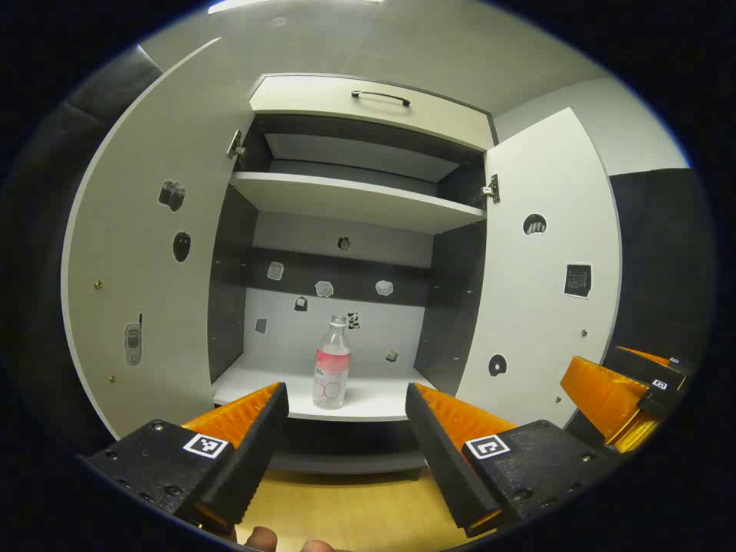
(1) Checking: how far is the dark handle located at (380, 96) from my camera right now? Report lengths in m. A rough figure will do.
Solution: The camera is 0.36 m from the dark handle located at (380, 96).
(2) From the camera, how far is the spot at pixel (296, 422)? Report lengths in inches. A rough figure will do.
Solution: The spot at pixel (296, 422) sits about 20 in away.
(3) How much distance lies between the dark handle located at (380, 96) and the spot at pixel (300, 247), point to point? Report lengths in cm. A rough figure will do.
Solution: My estimate is 46 cm.
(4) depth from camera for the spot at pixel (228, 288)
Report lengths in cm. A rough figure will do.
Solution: 46 cm or so.
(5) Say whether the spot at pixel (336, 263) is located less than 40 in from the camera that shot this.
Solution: Yes
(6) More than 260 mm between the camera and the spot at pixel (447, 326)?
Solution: Yes
